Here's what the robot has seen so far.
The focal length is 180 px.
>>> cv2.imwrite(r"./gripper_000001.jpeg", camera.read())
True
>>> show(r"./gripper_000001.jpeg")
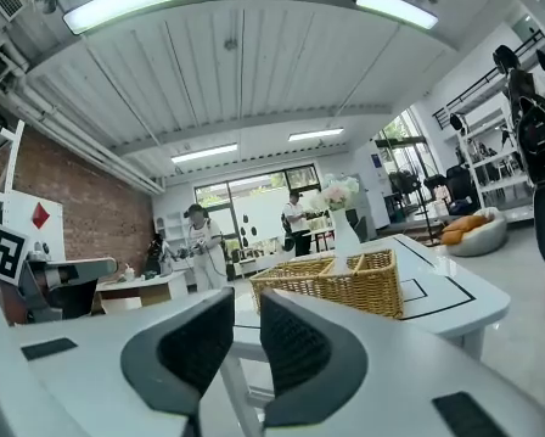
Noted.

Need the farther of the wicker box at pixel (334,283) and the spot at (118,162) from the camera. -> The spot at (118,162)
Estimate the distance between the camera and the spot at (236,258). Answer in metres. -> About 4.66 m
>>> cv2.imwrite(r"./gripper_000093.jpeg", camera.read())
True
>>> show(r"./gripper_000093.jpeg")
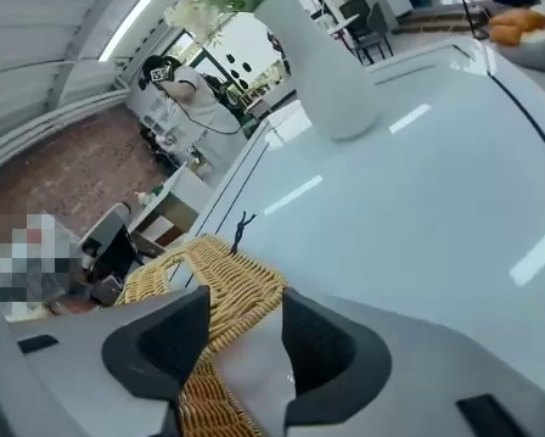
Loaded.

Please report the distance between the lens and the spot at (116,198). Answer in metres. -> About 2.10 m
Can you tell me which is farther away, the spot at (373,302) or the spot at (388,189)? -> The spot at (388,189)
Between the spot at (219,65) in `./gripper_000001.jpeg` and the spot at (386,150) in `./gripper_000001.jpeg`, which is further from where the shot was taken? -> The spot at (386,150) in `./gripper_000001.jpeg`
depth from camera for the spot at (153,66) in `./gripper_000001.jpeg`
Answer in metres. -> About 1.34 m
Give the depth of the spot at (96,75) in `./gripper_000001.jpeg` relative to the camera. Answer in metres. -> About 1.08 m
